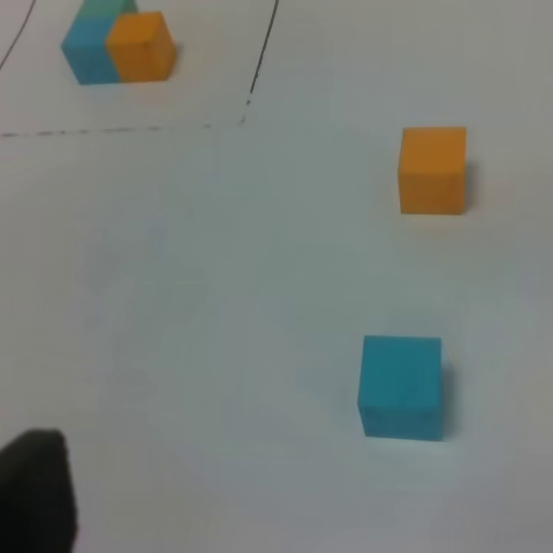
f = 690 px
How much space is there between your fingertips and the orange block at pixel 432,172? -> 34 centimeters, roughly.
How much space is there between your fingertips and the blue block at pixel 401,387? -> 24 centimeters, roughly.
